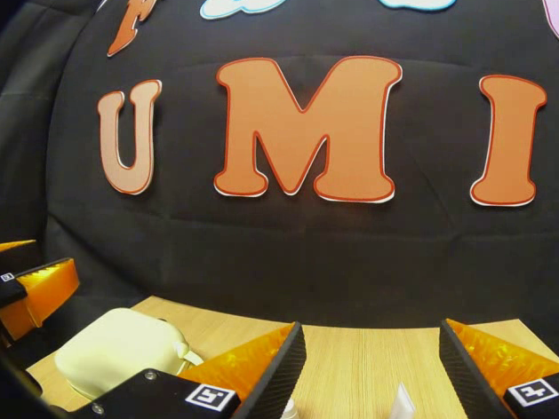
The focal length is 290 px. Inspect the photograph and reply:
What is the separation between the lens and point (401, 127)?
18.25 inches

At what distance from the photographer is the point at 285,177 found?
548mm

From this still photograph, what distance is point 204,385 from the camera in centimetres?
8.2

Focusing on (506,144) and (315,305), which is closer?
(506,144)

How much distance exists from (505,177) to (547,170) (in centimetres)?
11.5

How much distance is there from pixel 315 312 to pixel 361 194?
1.162ft

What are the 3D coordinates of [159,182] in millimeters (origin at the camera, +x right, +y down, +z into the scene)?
(-293, -68, 645)

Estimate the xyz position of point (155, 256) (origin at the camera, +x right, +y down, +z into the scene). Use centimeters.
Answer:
(-34.7, 14.3, 72.9)

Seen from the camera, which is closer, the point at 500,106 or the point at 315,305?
the point at 500,106

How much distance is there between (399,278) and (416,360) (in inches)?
8.64

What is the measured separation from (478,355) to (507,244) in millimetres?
555

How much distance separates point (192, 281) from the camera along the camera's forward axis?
729 mm

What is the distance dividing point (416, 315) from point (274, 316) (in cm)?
35.5

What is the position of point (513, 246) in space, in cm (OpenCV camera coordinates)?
(49.4, 9.9, 46.5)

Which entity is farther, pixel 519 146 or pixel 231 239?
pixel 231 239

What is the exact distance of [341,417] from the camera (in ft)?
1.19

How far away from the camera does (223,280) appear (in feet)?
2.27

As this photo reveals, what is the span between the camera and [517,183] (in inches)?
16.69

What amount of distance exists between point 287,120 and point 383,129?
0.584 feet

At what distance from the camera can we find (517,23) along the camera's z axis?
0.32m

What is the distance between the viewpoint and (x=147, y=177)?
649mm
